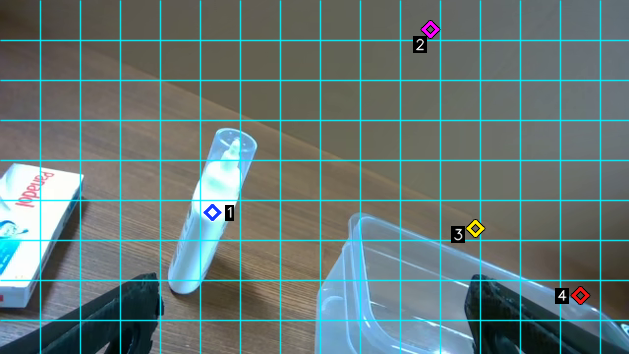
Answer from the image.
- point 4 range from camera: 0.60 m
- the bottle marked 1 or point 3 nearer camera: the bottle marked 1
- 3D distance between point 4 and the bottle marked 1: 0.71 m
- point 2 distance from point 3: 0.39 m
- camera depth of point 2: 0.50 m
